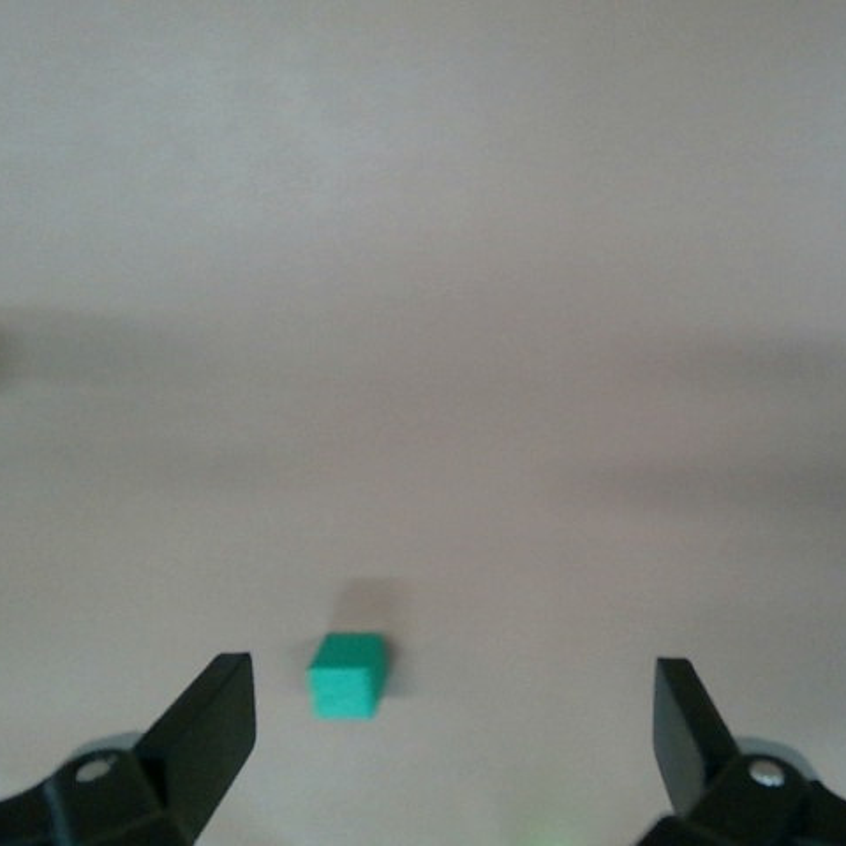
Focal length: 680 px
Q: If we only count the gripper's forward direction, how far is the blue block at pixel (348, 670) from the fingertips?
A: 35.6cm.
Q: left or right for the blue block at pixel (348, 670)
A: Left.
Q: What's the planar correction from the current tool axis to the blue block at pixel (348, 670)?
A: Left by 11.1cm / down by 17.6cm.
